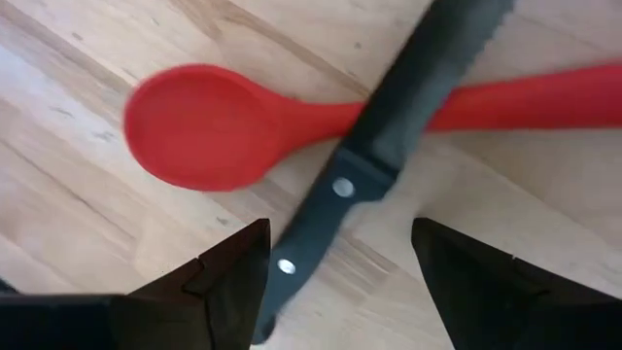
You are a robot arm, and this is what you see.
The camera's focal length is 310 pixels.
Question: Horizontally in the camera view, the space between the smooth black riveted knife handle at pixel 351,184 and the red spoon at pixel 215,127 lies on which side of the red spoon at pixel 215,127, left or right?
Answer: right

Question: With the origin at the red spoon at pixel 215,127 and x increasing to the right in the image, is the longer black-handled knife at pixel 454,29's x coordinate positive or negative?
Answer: positive

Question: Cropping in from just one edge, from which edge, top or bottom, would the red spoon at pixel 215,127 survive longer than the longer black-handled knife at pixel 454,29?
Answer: top

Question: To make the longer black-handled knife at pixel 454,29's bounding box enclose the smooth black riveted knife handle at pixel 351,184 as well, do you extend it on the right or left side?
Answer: left

